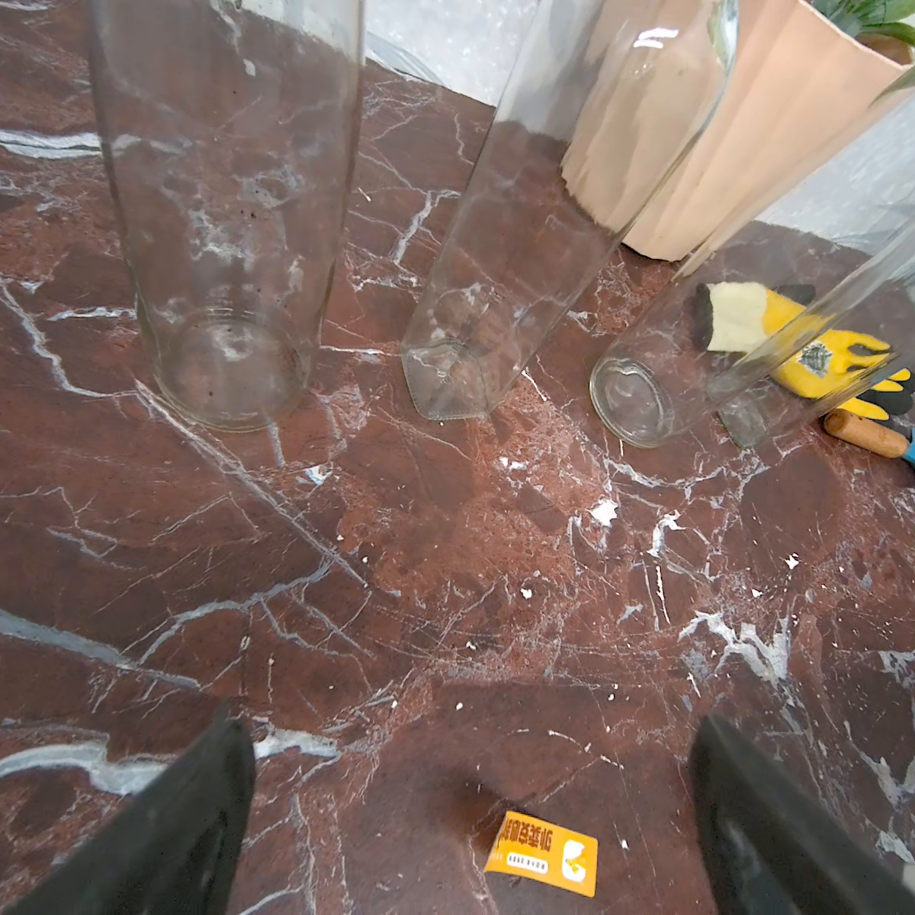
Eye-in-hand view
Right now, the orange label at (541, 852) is 17.1cm from the gripper tips.
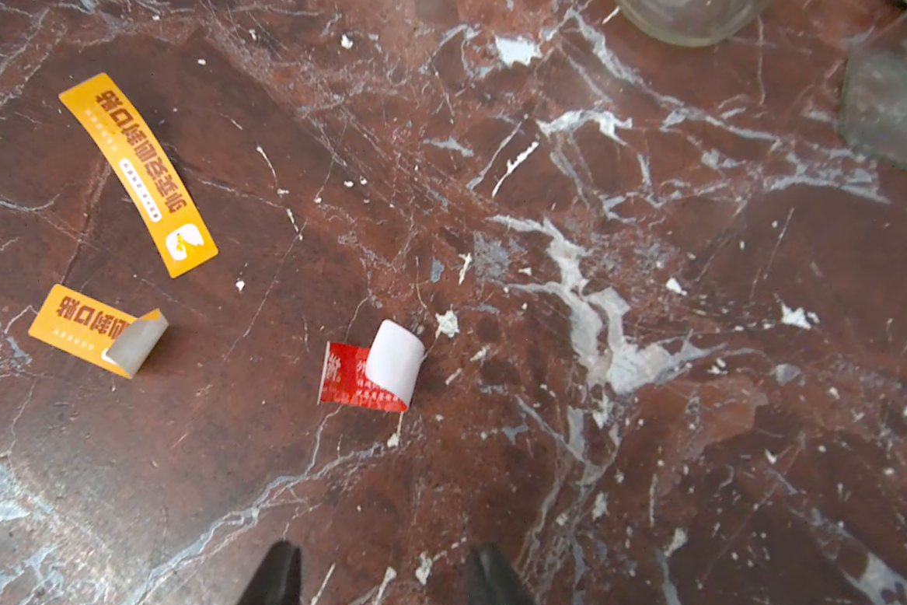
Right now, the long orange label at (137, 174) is 17.3cm from the gripper tips.
